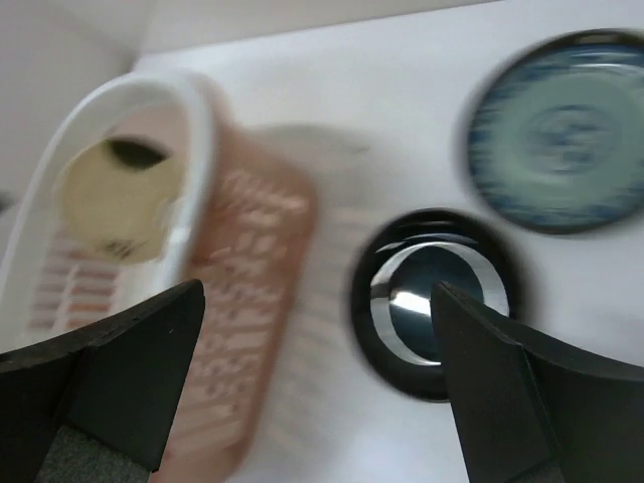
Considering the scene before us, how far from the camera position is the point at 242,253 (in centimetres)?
31.2

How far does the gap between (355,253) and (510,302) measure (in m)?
0.146

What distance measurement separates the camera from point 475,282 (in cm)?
30.0

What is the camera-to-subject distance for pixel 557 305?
0.271 meters

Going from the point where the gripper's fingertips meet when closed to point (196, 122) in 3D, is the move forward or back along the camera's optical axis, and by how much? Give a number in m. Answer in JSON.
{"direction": "forward", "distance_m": 0.125}

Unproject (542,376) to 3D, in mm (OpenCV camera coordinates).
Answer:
(38, 25, 71)

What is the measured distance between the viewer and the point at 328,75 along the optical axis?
1.454ft

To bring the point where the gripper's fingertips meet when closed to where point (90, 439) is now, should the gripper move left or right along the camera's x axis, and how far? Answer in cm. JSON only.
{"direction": "left", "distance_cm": 4.4}

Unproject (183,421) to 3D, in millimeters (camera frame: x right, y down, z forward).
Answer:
(-115, 143, 307)

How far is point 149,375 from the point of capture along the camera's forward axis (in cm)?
10.6

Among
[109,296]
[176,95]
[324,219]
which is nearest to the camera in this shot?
[176,95]

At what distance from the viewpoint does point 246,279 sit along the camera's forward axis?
0.329 metres

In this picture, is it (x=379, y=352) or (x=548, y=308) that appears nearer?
(x=548, y=308)

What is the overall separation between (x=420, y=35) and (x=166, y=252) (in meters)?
0.310

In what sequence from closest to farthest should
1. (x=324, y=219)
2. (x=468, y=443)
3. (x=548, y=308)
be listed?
(x=468, y=443), (x=548, y=308), (x=324, y=219)

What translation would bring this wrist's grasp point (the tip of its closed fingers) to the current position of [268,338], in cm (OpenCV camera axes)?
(-5.4, 7.7, 22.9)

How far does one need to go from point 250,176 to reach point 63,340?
232mm

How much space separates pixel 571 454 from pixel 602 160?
27.0 centimetres

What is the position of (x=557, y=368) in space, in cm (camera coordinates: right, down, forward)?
(4.0, 2.3, 6.8)

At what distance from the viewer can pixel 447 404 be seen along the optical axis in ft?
0.983

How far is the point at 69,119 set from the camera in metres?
0.420

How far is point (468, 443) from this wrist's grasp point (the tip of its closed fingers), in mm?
71

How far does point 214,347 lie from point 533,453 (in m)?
0.282

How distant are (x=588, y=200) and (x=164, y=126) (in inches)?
16.12

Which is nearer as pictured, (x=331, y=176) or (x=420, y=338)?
(x=420, y=338)

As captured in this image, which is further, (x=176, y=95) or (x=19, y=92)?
(x=19, y=92)

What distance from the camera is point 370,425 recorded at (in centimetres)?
33.2
